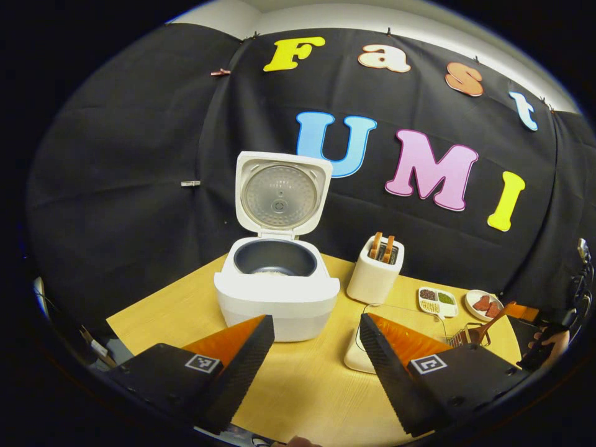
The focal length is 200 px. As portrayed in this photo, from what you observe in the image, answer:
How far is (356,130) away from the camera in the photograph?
669 mm

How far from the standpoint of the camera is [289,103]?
712 mm

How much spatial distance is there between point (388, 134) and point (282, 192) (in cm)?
49.9

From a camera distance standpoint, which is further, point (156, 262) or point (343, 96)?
point (156, 262)

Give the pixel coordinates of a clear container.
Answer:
[406, 320]

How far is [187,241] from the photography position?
3.048 feet

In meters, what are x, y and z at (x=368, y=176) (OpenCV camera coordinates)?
(0.269, -0.208, 0.714)

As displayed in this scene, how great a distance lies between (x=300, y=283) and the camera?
0.313m

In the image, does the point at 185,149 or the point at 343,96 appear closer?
the point at 343,96

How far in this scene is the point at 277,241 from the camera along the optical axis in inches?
21.19

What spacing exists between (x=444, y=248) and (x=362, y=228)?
38.0 centimetres

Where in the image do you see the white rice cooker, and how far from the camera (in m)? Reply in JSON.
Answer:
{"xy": [276, 291], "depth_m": 0.291}

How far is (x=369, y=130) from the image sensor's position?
25.76 inches

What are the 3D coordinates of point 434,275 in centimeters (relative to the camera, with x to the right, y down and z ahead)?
(60.4, 26.4, 70.1)

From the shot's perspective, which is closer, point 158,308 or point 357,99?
point 158,308

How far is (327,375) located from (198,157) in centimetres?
107.7

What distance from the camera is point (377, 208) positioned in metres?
0.736

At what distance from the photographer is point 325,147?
0.737 metres

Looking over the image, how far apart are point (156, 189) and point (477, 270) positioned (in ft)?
5.000
